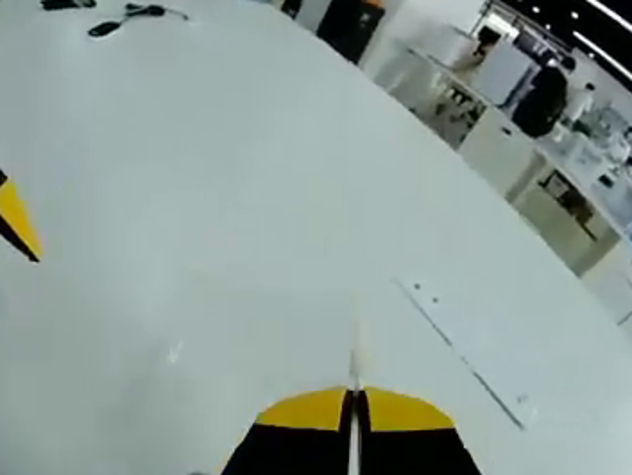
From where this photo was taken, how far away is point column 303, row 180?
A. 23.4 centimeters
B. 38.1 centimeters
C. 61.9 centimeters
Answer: C
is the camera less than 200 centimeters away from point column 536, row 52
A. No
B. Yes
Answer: A
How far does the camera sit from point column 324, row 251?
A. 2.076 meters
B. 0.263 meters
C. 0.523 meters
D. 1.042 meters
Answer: C
